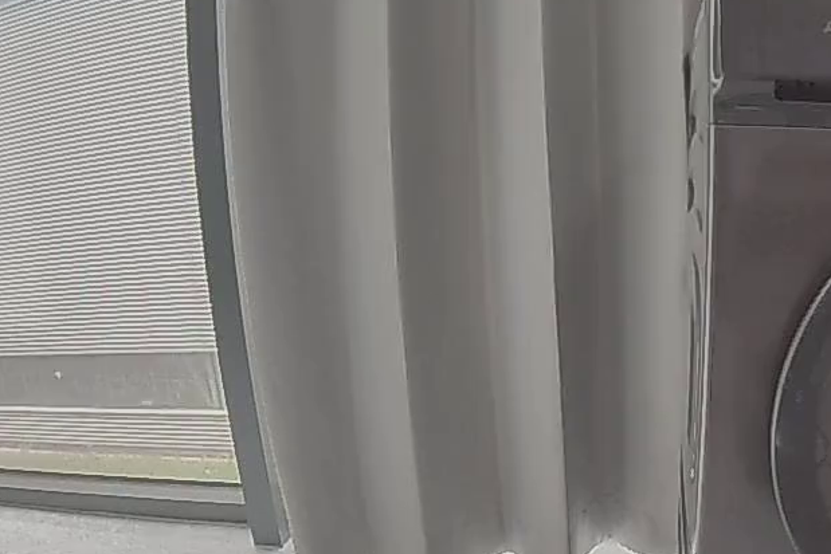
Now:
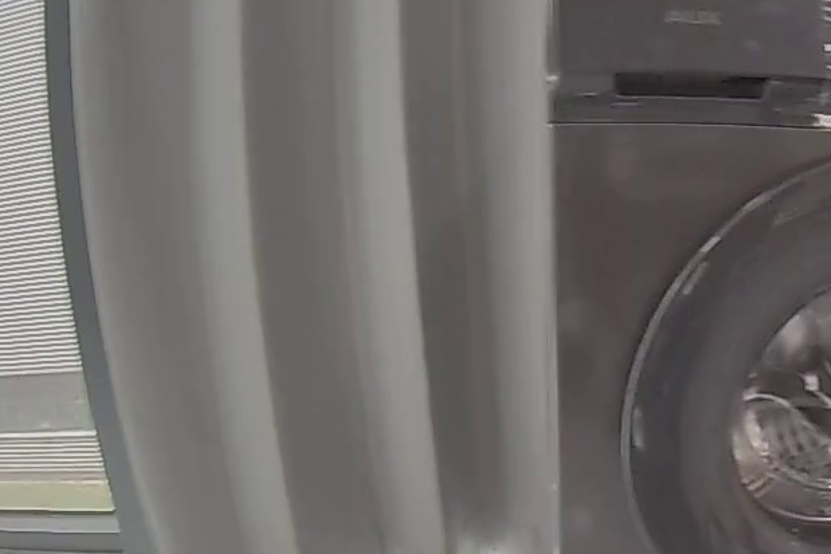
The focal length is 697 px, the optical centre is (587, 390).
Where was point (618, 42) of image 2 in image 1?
[779, 50]
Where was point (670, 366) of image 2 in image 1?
[818, 361]
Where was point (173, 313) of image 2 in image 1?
[313, 296]
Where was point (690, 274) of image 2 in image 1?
out of view
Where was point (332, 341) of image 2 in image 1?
[466, 328]
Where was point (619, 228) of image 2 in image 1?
[774, 228]
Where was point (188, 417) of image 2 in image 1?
[322, 397]
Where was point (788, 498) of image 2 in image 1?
out of view
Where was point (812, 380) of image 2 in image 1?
out of view
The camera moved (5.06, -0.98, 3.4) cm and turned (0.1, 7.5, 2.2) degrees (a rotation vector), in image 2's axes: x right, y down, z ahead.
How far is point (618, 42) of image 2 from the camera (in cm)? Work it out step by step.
Same point in image 1: (779, 50)
Lens distortion: too large to triangulate
Estimated depth: about 49.1 cm
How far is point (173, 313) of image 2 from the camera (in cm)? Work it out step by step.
Same point in image 1: (313, 296)
Lens distortion: too large to triangulate
Estimated depth: about 93.6 cm
